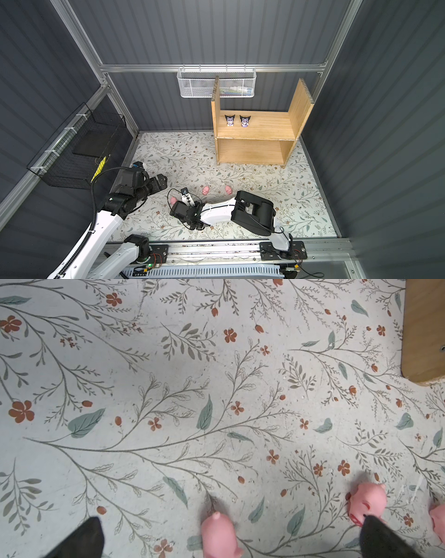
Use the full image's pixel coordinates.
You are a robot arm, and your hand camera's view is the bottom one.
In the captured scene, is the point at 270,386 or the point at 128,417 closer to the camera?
the point at 128,417

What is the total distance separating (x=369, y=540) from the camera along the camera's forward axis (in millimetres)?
92

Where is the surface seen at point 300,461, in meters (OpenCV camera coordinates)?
(0.089, 0.044, 0.297)

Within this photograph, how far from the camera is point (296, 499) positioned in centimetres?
29.0

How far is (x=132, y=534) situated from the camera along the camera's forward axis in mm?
243

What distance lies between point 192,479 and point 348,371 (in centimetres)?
23.7

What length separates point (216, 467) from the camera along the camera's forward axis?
0.270m

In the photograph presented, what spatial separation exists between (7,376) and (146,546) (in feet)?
0.598

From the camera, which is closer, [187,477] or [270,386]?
[187,477]

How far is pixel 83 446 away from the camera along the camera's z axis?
0.785ft

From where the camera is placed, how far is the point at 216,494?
267mm

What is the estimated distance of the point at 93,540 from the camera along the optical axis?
96 mm

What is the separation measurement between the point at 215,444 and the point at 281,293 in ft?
0.654

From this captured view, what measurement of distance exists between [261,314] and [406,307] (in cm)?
25.1

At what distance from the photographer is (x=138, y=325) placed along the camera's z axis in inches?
10.42

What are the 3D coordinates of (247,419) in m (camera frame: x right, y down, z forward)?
(0.028, 0.000, 0.285)

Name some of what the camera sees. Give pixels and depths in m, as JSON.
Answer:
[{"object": "pig", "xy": [222, 541], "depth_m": 0.237}]

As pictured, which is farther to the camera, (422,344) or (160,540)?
(422,344)
